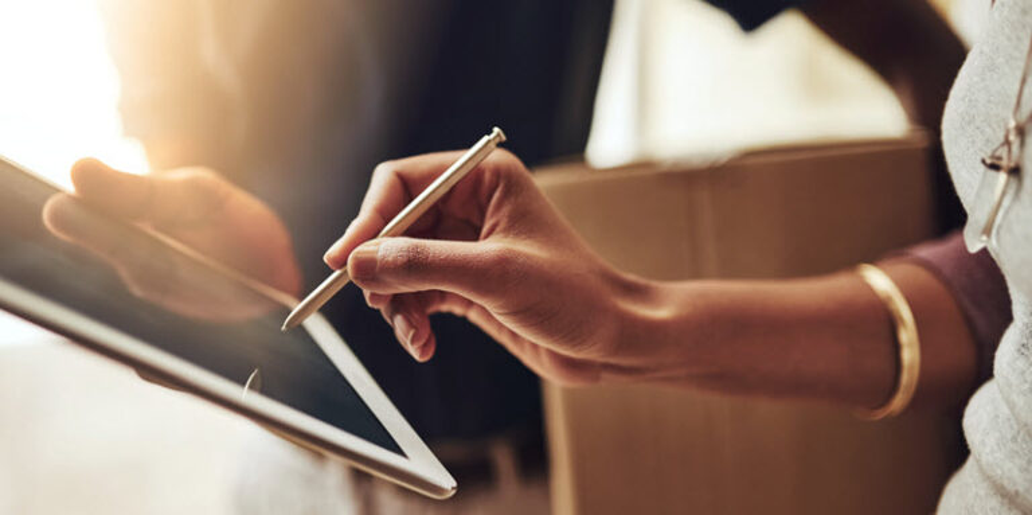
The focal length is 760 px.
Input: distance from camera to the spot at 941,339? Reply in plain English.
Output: About 0.339 meters from the camera.
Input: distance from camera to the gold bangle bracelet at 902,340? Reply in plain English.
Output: About 0.343 meters from the camera.
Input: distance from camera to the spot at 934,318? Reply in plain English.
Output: About 0.340 meters from the camera.
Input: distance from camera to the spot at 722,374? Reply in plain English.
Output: About 0.348 meters from the camera.
